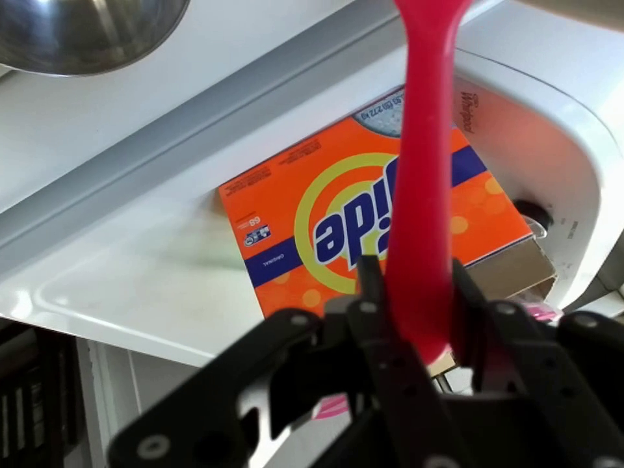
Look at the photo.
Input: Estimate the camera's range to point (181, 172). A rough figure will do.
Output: 17in.
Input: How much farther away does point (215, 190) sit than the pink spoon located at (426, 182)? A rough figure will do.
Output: 13in.
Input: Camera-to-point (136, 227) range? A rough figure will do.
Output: 19in.
